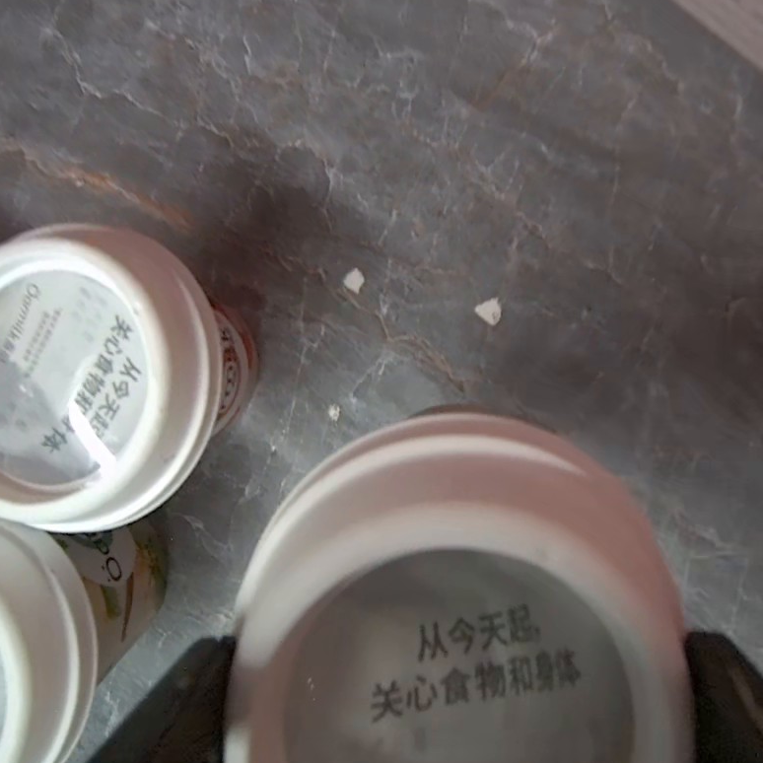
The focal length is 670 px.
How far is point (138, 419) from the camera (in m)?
0.16
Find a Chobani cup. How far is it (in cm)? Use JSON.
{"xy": [459, 699], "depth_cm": 8.9}
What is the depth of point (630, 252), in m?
0.23
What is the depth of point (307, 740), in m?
0.09
